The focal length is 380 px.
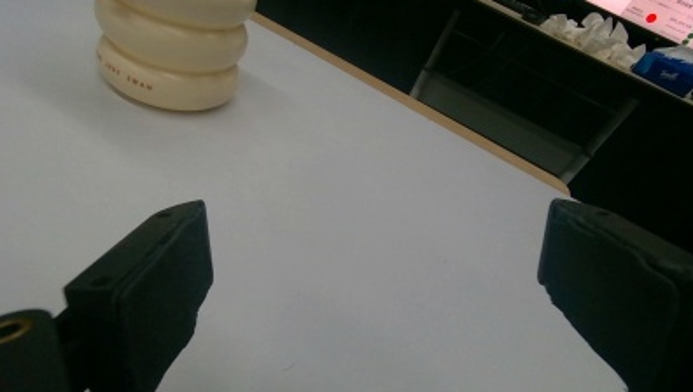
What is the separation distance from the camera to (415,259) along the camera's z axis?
260mm

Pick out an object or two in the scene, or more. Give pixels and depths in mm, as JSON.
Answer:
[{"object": "holder", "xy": [170, 48], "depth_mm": 247}]

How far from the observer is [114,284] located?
0.190 feet

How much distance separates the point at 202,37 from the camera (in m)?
0.253

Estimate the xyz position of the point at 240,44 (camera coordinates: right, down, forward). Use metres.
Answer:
(-0.080, -0.114, 0.283)

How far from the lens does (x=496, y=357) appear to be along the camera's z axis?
0.220 m

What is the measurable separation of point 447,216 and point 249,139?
0.561 ft

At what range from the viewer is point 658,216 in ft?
5.292

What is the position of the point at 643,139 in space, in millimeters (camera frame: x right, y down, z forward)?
(1167, -224, 1501)

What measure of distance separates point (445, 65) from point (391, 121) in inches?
59.99

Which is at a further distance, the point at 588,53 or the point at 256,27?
the point at 588,53

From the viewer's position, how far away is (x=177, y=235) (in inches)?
3.02

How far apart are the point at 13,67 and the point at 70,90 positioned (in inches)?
1.57

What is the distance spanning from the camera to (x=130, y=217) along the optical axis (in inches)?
7.86

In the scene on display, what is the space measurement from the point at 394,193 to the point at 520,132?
162.8 cm

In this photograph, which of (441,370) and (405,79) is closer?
(441,370)

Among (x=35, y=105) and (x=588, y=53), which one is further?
(x=588, y=53)

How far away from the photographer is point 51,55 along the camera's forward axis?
0.924 feet
